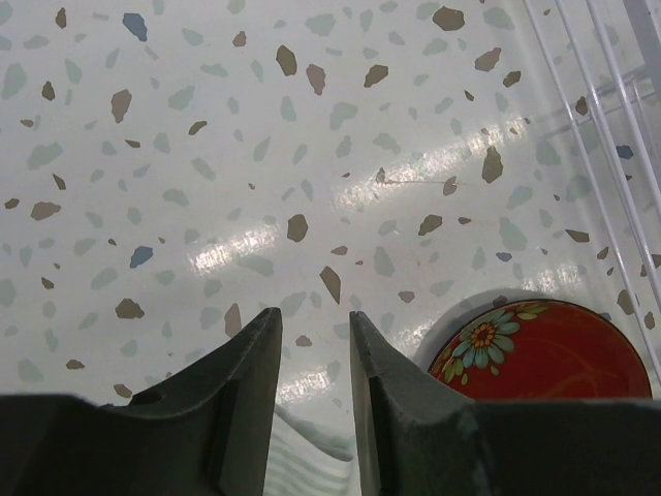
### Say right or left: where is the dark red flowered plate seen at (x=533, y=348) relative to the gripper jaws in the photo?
Right.

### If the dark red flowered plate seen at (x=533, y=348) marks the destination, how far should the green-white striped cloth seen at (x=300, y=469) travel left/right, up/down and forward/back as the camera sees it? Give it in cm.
16.2 centimeters to the right, then 8.2 centimeters up, then 0.2 centimeters forward.

